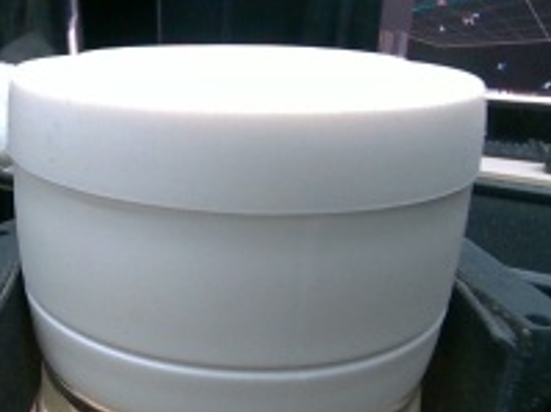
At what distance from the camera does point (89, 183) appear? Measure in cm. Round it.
Roughly 6 cm from the viewpoint.
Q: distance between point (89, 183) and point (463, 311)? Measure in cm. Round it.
About 5 cm apart.
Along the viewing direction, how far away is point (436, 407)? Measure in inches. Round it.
Close to 4 in.
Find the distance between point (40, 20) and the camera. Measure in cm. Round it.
It's roughly 24 cm from the lens.
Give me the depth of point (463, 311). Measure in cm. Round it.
The camera is 9 cm from point (463, 311).
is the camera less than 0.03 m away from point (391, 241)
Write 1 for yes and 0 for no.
0
